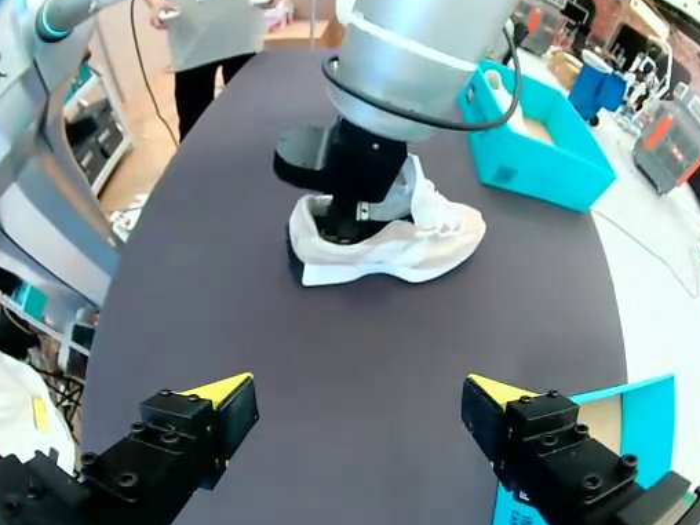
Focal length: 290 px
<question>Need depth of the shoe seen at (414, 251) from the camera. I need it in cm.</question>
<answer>36.8</answer>
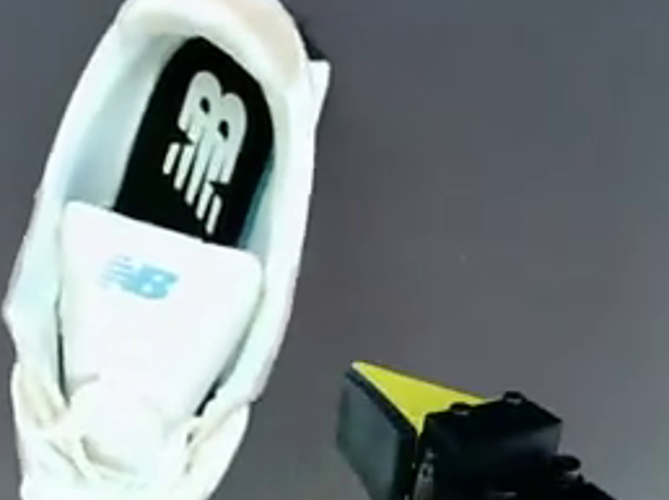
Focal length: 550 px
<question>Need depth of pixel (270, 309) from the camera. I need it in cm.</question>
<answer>17.3</answer>
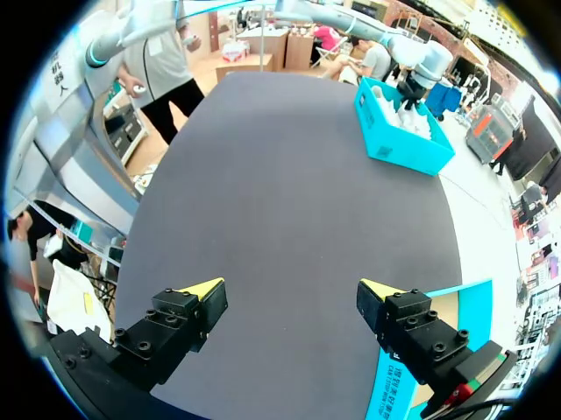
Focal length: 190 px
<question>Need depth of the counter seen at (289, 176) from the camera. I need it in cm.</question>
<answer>46.0</answer>
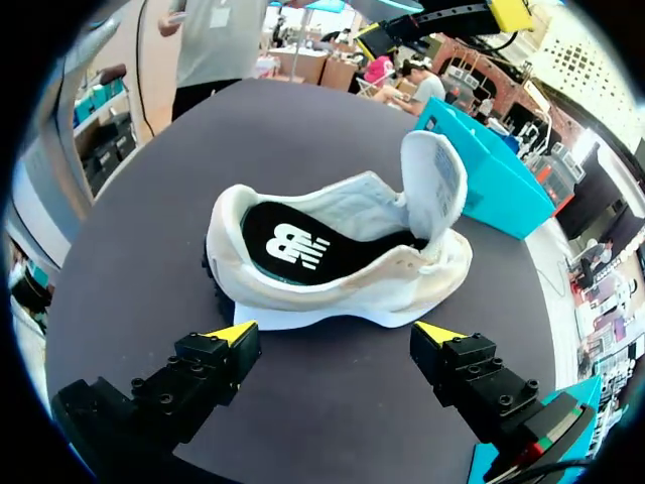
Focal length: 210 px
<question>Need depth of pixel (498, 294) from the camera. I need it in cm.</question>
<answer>28.0</answer>
